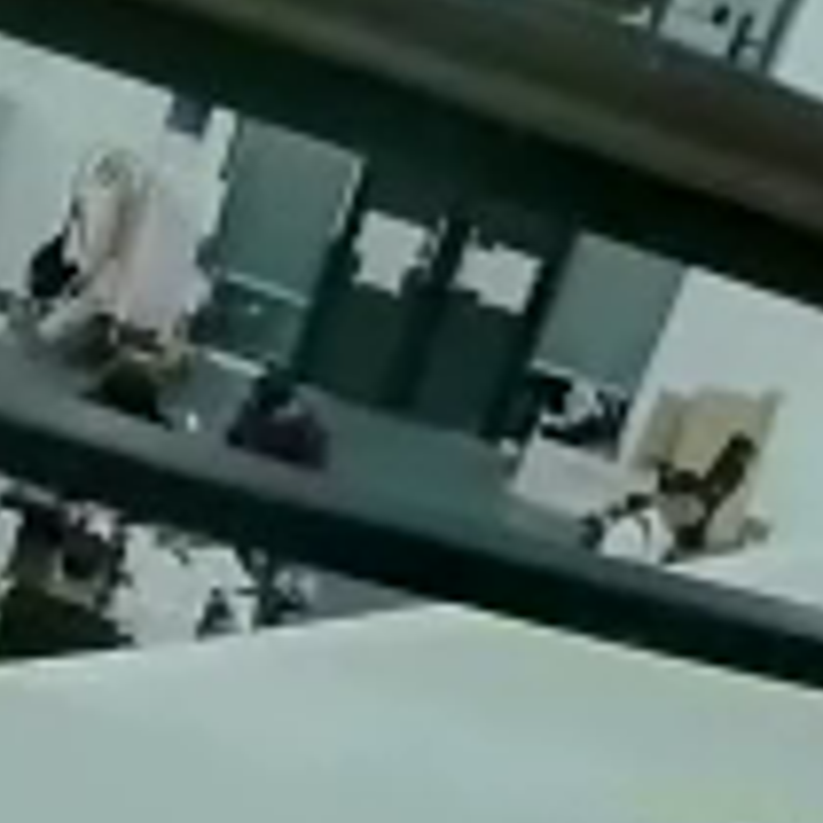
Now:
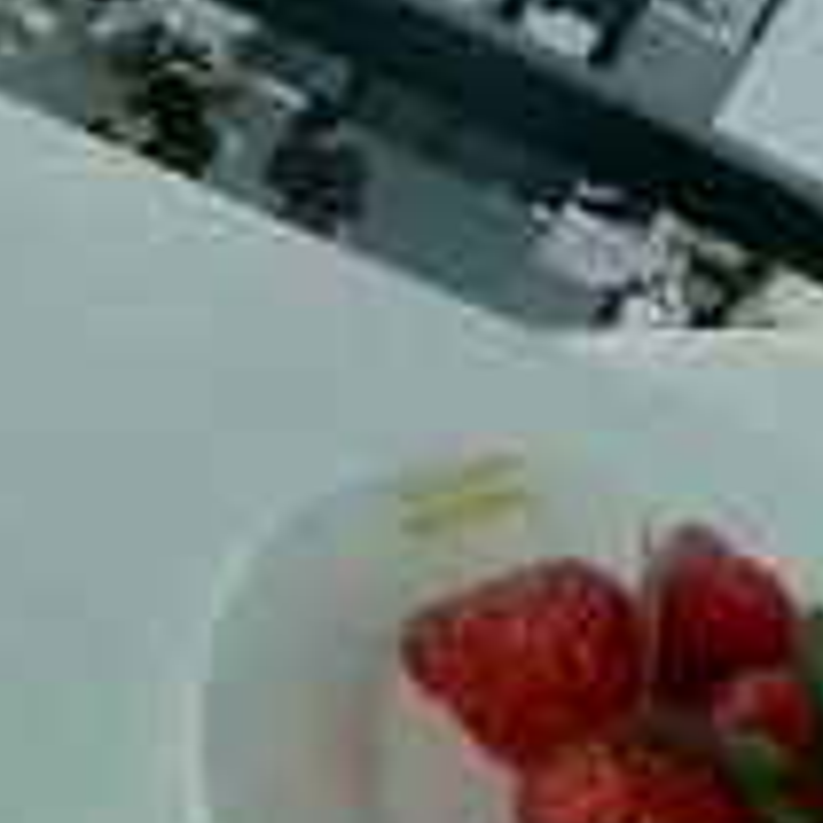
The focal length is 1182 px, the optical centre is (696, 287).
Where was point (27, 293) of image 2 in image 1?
out of view
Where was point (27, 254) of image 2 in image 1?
out of view
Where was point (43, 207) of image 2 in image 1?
out of view
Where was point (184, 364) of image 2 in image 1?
out of view
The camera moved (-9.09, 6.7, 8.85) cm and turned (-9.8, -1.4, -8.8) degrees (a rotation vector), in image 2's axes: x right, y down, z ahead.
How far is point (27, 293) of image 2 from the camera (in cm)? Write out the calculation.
Same point in image 1: out of view, so can't triangulate
Depth ≈ 22.3 cm
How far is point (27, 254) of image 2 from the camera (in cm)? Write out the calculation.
Same point in image 1: out of view, so can't triangulate
Depth ≈ 23.1 cm
